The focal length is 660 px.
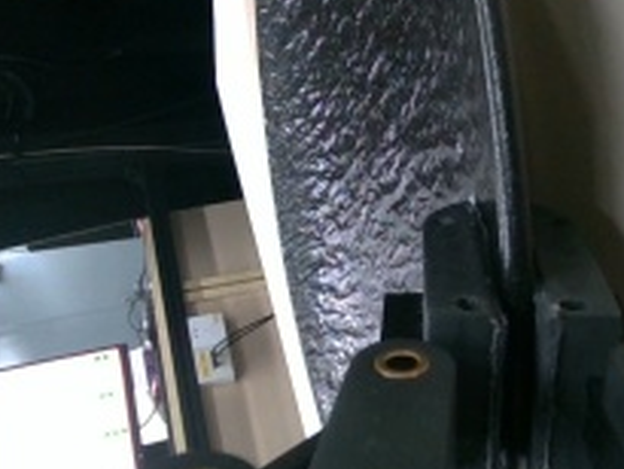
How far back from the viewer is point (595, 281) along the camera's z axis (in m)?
0.08

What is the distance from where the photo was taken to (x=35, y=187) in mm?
1587

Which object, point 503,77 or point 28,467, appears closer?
point 503,77

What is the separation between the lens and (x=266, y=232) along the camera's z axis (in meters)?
0.50

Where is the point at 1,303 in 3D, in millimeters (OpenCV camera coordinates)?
(-1604, 358, 3794)

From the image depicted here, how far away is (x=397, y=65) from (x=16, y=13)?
1.58 meters

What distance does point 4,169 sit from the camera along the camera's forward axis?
5.069ft

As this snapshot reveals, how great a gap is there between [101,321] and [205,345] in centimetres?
219.5

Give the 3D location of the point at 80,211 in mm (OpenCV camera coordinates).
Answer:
(-500, -52, 1563)

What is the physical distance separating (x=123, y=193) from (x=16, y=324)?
2.48 metres

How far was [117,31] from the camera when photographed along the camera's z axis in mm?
1601

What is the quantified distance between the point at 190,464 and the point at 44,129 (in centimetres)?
164.7

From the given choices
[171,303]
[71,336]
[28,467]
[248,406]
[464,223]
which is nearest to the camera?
[464,223]

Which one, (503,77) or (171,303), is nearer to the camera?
(503,77)

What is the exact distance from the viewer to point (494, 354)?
0.08 metres

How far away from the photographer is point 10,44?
158.7 cm

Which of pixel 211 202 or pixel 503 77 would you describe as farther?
pixel 211 202

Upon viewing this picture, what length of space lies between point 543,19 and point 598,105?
0.052ft

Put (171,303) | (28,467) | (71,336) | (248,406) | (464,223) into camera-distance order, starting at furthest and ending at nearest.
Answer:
(71,336)
(28,467)
(248,406)
(171,303)
(464,223)

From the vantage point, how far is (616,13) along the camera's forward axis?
0.10m

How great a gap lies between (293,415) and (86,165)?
72.2cm

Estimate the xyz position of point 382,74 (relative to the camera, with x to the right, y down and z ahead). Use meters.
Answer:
(0.020, -0.044, 0.178)

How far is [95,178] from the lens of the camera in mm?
1589
